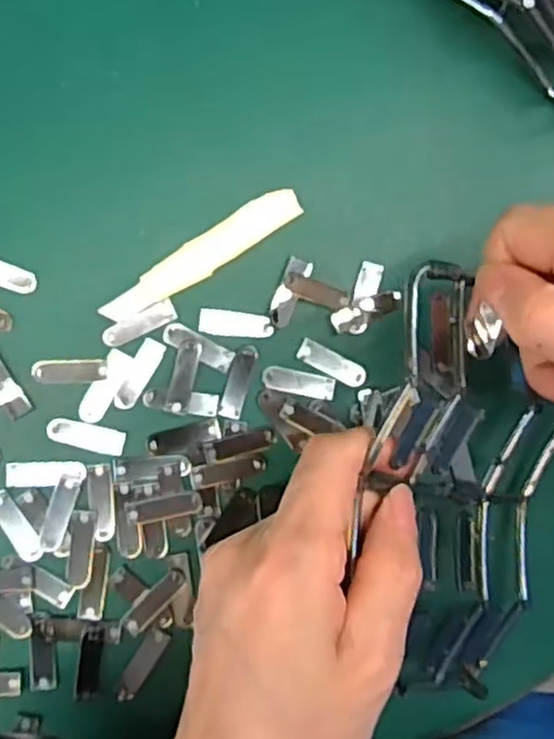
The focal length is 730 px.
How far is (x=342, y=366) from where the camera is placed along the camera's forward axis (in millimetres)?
281

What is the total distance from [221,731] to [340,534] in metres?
0.07

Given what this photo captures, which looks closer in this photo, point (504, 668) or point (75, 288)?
point (75, 288)

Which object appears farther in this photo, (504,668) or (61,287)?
(504,668)

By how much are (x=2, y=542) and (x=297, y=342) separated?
130 mm

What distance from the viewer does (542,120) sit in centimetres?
29.5

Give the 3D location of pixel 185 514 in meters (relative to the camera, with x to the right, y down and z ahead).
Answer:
(-0.034, 0.054, 0.273)

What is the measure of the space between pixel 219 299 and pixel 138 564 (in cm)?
10.3

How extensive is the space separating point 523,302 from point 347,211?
0.09m

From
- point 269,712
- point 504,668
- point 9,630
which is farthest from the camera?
point 504,668

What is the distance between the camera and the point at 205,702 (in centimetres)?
21.6

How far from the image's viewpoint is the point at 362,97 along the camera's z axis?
0.28 metres

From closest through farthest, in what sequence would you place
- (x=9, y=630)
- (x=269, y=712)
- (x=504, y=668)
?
(x=269, y=712), (x=9, y=630), (x=504, y=668)

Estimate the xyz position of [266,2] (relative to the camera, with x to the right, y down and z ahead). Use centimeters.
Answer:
(-0.4, -14.1, 27.5)

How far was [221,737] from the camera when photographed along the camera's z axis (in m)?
0.21

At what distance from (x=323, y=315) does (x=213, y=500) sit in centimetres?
8.1

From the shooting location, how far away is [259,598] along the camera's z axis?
0.672ft

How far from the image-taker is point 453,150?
11.42 inches

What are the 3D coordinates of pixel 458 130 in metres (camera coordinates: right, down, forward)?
(0.072, -0.095, 0.290)

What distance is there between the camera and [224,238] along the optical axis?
0.894 feet

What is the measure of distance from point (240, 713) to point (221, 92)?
0.701ft

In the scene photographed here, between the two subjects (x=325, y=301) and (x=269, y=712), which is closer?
(x=269, y=712)

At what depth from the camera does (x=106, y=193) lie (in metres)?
0.27
